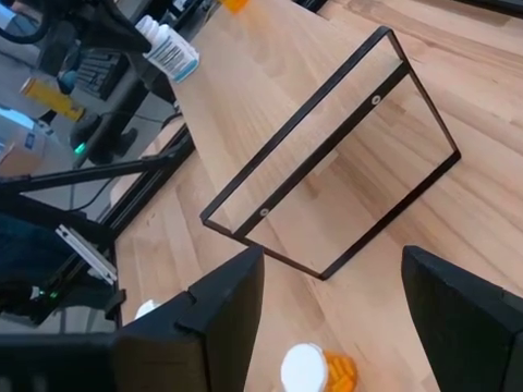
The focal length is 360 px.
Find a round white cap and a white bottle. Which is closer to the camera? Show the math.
Round white cap: pixel (304, 366), depth ≈ 30.1 cm
White bottle: pixel (173, 56), depth ≈ 49.3 cm
Comparison: 30.1 < 49.3
Closer to the camera: round white cap
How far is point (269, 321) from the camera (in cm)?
42.8
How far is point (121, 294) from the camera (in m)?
0.647
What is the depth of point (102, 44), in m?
0.425
